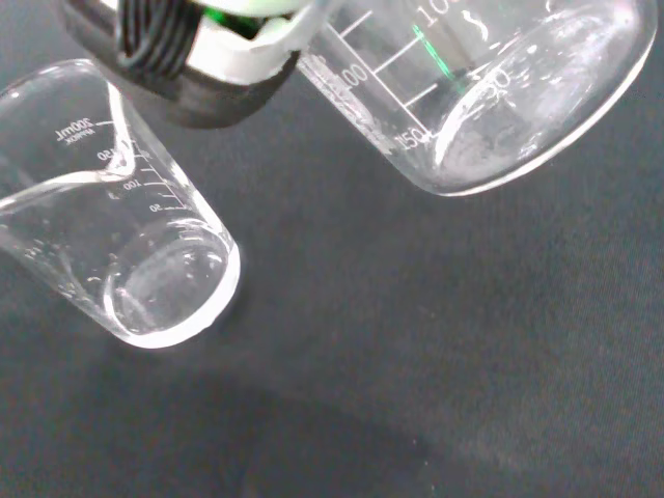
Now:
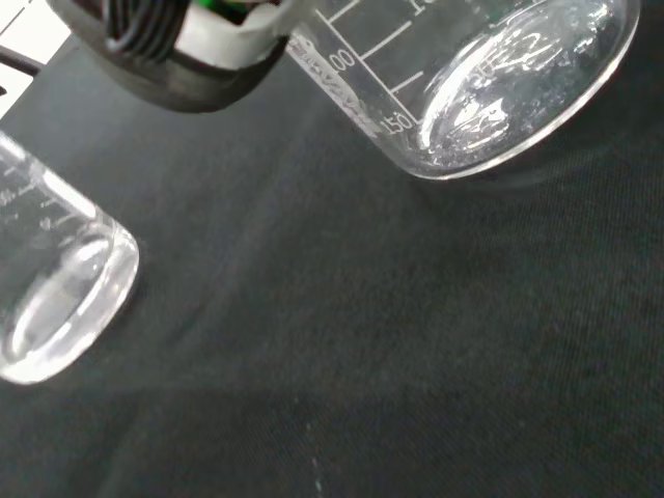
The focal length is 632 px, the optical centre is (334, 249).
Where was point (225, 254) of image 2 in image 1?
[332, 290]
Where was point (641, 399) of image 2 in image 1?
out of view
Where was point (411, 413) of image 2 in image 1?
[503, 476]
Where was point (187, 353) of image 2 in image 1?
[309, 371]
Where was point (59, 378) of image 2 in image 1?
[179, 353]
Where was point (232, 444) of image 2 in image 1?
[364, 460]
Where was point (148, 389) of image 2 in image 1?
[277, 392]
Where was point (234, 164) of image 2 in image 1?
[328, 197]
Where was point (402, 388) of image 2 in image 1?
[496, 456]
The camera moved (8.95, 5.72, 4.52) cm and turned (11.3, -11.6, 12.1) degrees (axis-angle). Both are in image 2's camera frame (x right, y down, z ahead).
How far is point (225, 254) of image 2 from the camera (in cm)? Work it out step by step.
Match in image 1: (332, 290)
Lens distortion: small
Corrected for the turn = (332, 290) rotated by (-11.3, 11.6, -12.1) degrees = (486, 406)
Parallax in x = 486 - 225 = 261 px
Pixels from centre = 486 - 334 = 152 px
Depth = (focal length * move right - pixels from centre * move ahead) / parallax = (632 * 8.95 - 152 * 4.52) / 261 = (5656.4 - 687.04) / 261 = 4969.36 / 261 = 19.0 cm
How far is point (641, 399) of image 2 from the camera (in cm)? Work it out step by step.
Match in image 1: out of view, so can't triangulate
Depth ≈ 9.4 cm
